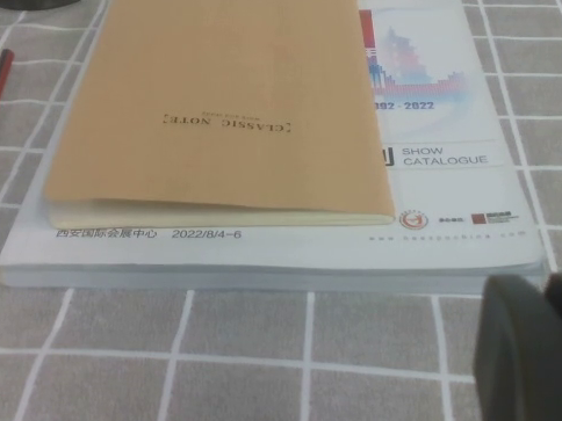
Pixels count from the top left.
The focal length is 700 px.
| depth gap the surface at (311, 15) vs the surface at (224, 278) (cm) | 11.7 |
| nearer to lens (the surface at (214, 63) / the surface at (96, 280)) | surface at (96, 280) |
| distance from camera to the surface at (93, 65) (cm) | 34.9 |
| the surface at (451, 151) camera range (cm) | 32.4 |
| the surface at (285, 117) z distance from camera (cm) | 32.6 |
| direct distance the surface at (311, 15)–the surface at (285, 117) (cm) | 9.8 |
